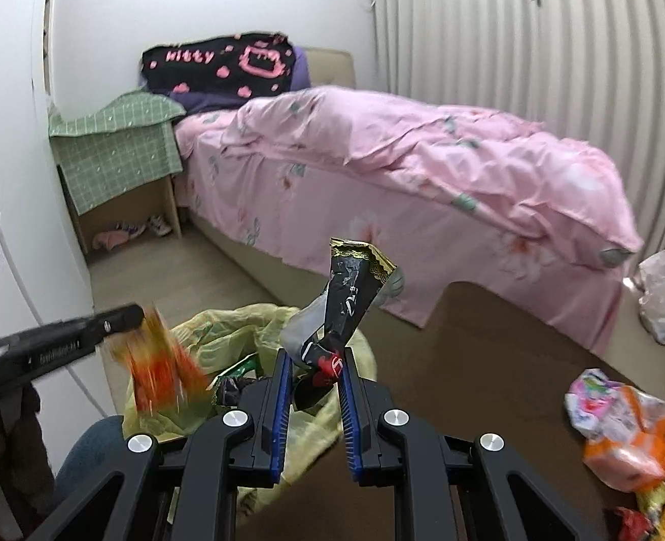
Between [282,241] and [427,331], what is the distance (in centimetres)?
65.6

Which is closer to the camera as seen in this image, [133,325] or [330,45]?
[133,325]

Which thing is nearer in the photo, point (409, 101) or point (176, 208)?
point (409, 101)

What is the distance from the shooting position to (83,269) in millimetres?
1155

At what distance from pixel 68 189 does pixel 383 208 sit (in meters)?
1.473

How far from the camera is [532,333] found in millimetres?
338

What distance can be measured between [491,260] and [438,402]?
28.8cm

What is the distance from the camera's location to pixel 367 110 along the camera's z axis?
0.566m

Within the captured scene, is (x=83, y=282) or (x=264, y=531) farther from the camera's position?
(x=83, y=282)

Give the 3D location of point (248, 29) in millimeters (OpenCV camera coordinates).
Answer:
(-530, -1630, 1599)

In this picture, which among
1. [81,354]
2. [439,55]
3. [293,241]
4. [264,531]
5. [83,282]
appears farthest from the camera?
[439,55]

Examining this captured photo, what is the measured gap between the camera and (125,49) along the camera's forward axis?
1163mm

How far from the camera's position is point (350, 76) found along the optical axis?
2.189 metres

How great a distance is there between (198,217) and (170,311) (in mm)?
612

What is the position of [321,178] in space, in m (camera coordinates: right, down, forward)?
(-0.024, -0.211, 0.705)

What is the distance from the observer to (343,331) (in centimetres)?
10.9

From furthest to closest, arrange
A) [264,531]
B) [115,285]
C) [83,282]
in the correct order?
[115,285], [83,282], [264,531]

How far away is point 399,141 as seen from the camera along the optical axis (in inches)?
22.58

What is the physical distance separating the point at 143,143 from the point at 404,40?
7.030 feet

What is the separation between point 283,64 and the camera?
175.0 cm

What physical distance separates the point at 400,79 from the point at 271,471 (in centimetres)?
280.8

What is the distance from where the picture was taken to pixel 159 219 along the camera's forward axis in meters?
1.678

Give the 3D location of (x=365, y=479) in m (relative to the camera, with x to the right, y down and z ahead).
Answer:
(0.009, 0.049, 0.062)
